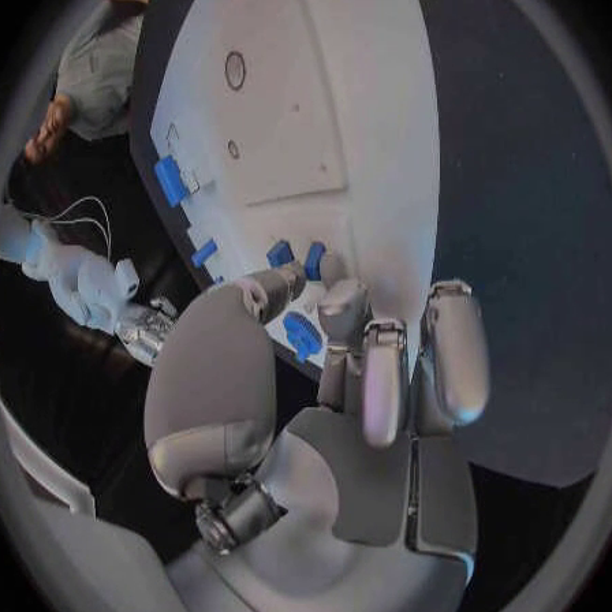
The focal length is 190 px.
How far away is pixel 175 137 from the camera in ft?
0.462

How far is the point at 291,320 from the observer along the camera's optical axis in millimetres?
225

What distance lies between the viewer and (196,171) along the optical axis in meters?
0.153

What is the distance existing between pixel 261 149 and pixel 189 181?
125 millimetres

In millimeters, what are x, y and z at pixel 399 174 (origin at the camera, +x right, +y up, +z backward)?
(47, 53, -76)

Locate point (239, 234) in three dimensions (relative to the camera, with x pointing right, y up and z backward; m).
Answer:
(-0.077, 0.066, -0.200)

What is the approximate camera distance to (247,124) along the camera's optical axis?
0.099 metres

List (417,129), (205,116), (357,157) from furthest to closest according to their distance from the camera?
(205,116) > (357,157) > (417,129)

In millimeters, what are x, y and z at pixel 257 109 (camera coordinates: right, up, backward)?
(-32, 99, -89)

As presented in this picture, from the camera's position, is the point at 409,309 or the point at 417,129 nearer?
the point at 417,129

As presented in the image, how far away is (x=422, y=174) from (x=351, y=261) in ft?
0.212

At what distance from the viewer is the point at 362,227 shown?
10.6cm

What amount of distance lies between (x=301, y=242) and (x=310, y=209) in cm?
2.4

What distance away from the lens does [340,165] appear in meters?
0.088

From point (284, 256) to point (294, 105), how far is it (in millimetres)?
90

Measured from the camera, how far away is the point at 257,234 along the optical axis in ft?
0.579

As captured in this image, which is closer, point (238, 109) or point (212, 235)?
point (238, 109)

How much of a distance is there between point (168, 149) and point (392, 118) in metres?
0.295

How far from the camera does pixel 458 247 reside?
77 millimetres

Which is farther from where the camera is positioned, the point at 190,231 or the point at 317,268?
the point at 190,231

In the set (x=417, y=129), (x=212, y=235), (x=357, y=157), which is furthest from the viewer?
(x=212, y=235)

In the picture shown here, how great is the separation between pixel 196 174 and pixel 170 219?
1.304 ft

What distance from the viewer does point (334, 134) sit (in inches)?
3.11
